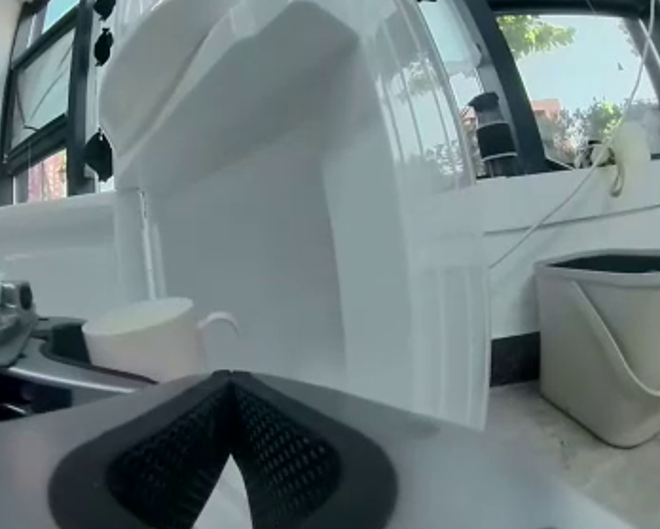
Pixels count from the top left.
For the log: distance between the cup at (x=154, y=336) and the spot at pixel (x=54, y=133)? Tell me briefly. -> Close to 1736 mm.
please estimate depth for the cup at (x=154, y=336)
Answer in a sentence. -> I'd estimate 132 mm.
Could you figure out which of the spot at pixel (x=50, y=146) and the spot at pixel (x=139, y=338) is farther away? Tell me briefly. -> The spot at pixel (x=50, y=146), by depth.
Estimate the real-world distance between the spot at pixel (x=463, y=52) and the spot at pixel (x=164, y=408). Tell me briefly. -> roughly 1140 mm
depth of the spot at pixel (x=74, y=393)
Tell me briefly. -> Close to 97 mm.
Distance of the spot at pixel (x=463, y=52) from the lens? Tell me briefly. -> Roughly 808 mm from the viewpoint.
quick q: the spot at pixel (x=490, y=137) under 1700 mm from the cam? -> yep
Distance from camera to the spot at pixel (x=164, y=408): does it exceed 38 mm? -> yep
